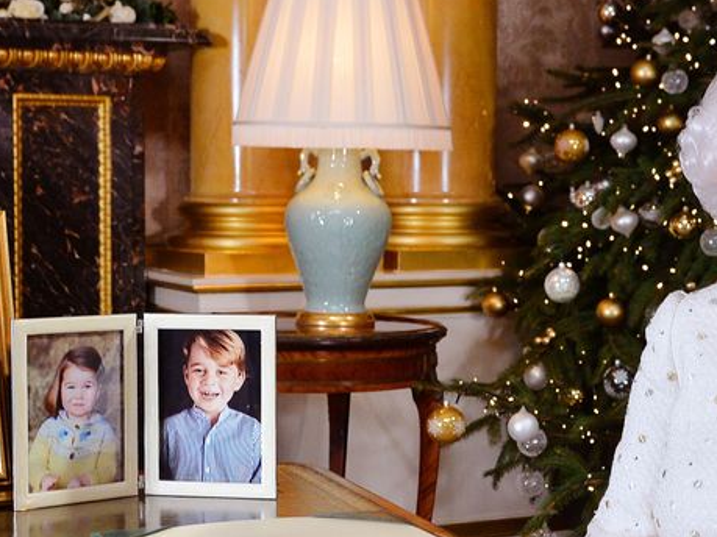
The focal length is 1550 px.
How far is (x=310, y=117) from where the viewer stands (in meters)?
3.45

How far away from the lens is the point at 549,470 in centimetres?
382

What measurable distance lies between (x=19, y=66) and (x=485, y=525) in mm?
1895

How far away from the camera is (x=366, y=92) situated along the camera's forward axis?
3.48 m

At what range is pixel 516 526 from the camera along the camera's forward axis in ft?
15.2

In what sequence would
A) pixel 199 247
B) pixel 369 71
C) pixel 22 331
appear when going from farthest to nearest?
pixel 199 247, pixel 369 71, pixel 22 331

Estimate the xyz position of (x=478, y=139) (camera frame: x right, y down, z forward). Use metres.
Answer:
(0.35, -0.37, 4.46)

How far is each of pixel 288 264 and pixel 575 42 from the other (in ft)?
4.19

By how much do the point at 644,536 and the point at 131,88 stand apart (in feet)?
8.04

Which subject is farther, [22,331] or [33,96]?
[33,96]

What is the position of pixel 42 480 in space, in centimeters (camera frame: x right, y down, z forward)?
(-35, 24, 175)

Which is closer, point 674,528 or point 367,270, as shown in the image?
point 674,528

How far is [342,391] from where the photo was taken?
11.7ft

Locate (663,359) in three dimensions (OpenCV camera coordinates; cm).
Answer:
(39, 12, 199)

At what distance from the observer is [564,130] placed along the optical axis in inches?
162

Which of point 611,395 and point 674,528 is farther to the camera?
point 611,395

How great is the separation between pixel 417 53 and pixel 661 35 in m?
0.73

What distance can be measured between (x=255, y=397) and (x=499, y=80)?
313cm

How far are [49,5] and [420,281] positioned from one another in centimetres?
128

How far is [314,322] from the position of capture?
12.0 feet

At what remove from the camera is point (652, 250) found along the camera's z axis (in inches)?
150

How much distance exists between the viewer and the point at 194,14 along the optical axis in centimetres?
432

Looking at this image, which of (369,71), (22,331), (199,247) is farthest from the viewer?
(199,247)
